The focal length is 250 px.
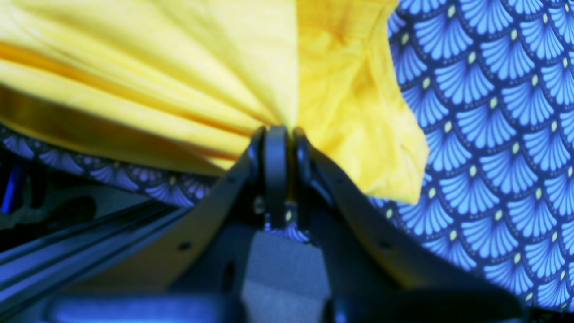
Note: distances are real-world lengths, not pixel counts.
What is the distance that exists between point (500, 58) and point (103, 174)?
0.246 m

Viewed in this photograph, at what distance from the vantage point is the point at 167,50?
119 mm

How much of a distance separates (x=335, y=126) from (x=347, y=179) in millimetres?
47

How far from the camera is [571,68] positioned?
0.133 m

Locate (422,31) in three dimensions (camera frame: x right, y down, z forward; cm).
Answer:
(7.5, -7.3, 13.7)

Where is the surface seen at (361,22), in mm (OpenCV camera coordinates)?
(36, -68, 119)

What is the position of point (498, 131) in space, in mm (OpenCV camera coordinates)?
(119, -17, 138)

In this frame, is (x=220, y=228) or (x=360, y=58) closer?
(x=220, y=228)

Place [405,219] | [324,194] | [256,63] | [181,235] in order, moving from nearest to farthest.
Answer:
[181,235] < [324,194] < [256,63] < [405,219]

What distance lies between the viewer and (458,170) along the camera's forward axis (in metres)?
0.141

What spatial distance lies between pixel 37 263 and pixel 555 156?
0.375 metres

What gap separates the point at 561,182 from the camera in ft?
0.449

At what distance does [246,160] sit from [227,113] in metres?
0.042

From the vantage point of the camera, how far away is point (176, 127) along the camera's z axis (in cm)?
12.6

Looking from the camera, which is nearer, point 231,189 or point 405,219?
point 231,189

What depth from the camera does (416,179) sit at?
0.431ft

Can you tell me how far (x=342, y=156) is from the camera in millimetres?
123

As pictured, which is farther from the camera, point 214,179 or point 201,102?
point 214,179

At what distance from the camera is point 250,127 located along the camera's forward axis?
4.88 inches

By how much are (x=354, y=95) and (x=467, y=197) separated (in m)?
0.090

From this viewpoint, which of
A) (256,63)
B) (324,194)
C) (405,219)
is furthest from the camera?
(405,219)

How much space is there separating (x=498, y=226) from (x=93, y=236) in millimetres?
353

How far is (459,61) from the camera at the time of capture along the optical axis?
0.449 feet
